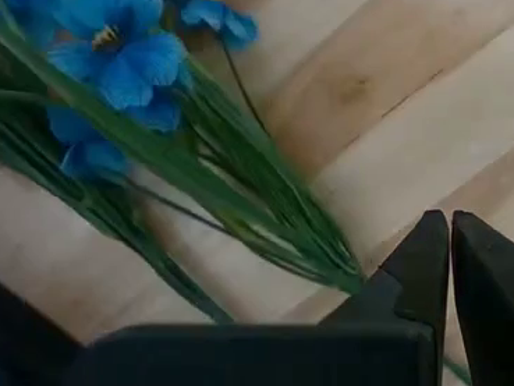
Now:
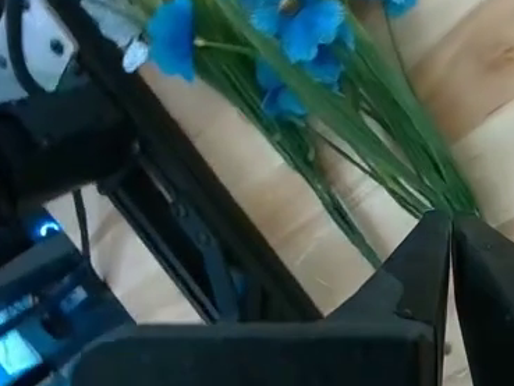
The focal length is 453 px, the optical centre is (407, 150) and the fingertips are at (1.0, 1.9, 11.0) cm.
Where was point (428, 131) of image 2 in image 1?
[285, 170]
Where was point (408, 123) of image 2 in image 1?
[264, 166]
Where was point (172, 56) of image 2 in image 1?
out of view
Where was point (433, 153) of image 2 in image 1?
[294, 192]
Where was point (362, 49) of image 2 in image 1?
[203, 88]
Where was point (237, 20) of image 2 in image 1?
[30, 59]
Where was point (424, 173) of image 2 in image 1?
[284, 215]
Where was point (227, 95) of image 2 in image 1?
[3, 159]
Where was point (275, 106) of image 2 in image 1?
[80, 163]
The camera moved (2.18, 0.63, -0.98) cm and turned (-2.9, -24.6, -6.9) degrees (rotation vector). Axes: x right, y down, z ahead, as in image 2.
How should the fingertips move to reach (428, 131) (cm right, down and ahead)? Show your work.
Match in image 1: (285, 170)
Lens distortion: small
With the camera's turn undone = (285, 170) rotated by (2.9, 24.6, 6.9) degrees = (483, 144)
Disparity in x = 483 - 428 = 55 px
Pixels from centre = 483 - 407 = 76 px
Depth = (focal length · move right - pixels from centre · move ahead) / disparity = (453 · 2.18 - 76 · (-0.98)) / 55 = (987.54 - (-74.48)) / 55 = 1062.02 / 55 = 19.3 cm
Right of the camera = (x - centre x) · depth / focal length = (428 - 407) · 19.3 / 453 = 0.9 cm
Down from the camera = (y - centre y) · depth / focal length = (131 - 150) · 19.3 / 453 = -0.8 cm
Offset = (right, down, depth) - fingertips = (0.9, -0.8, 19.3) - (1.0, 1.9, 11.0) = (-0.1, -2.7, 8.3) cm
If I closed now, would that point be between the fingertips? no
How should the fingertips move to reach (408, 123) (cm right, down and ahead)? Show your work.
Match in image 1: (264, 166)
Lens distortion: small
With the camera's turn undone = (264, 166) rotated by (2.9, 24.6, 6.9) degrees = (463, 138)
Disparity in x = 463 - 408 = 55 px
Pixels from centre = 463 - 407 = 56 px
Depth = (focal length · move right - pixels from centre · move ahead) / disparity = (453 · 2.18 - 56 · (-0.98)) / 55 = (987.54 - (-54.88)) / 55 = 1042.42 / 55 = 19.0 cm
Right of the camera = (x - centre x) · depth / focal length = (408 - 407) · 19.0 / 453 = 0.0 cm
Down from the camera = (y - centre y) · depth / focal length = (123 - 150) · 19.0 / 453 = -1.1 cm
Offset = (right, down, depth) - fingertips = (0.0, -1.1, 19.0) - (1.0, 1.9, 11.0) = (-1.0, -3.0, 8.0) cm
If I closed now, would that point be between the fingertips? no
